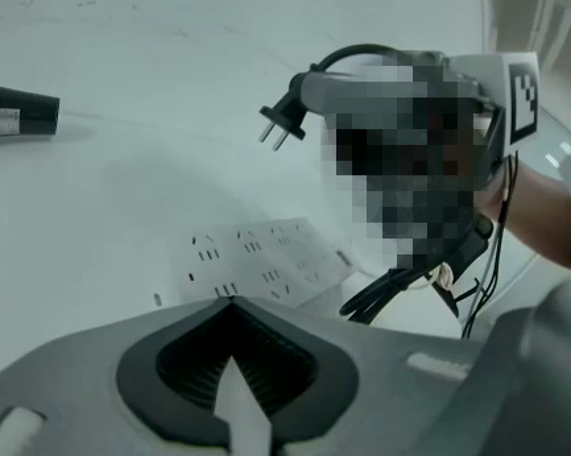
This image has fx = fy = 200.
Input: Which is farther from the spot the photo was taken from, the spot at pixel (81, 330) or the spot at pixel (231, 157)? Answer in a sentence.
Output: The more distant is the spot at pixel (231, 157).
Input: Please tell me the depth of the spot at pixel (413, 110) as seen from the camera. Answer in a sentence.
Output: The camera is 94 mm from the spot at pixel (413, 110).
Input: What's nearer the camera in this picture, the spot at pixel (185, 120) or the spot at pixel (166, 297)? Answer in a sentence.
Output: The spot at pixel (166, 297) is the nearer one.
